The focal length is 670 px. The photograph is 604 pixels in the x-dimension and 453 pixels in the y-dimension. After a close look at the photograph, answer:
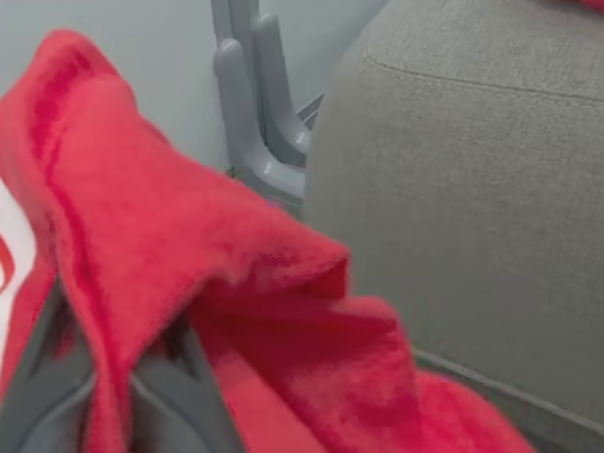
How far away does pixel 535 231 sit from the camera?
0.442 meters

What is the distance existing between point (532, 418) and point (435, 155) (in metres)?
0.213

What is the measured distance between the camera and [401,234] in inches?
19.57

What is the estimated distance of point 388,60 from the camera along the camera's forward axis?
1.594 feet

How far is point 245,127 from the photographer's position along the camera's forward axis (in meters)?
0.803

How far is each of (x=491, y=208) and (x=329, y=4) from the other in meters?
0.531

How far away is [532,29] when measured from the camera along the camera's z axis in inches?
17.79

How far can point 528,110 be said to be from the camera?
43.2cm

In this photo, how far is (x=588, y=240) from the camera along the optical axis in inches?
16.87

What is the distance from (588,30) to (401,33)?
0.359 feet

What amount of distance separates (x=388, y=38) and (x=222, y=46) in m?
0.285

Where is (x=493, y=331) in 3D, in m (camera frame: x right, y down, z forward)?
(0.124, 0.070, 0.501)

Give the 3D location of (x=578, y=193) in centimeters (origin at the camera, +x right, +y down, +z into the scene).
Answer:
(14.7, -1.8, 42.4)

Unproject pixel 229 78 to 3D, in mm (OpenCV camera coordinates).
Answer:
(-78, -168, 756)

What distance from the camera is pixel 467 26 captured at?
1.544 feet

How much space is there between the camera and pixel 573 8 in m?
0.452
